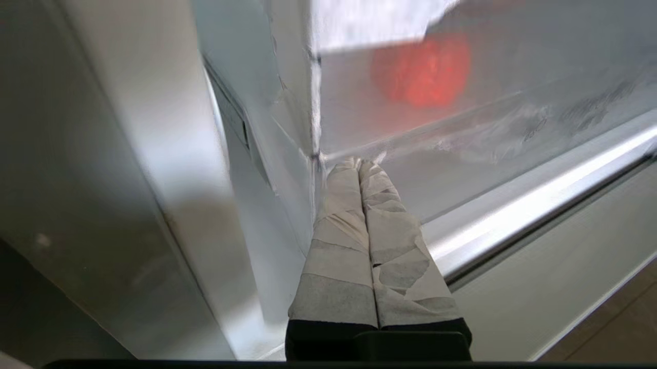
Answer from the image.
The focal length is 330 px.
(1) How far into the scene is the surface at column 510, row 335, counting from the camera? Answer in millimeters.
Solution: 207mm
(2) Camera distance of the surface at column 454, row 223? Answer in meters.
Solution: 0.213m
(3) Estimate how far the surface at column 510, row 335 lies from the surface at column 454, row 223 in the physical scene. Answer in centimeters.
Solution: 7.8cm
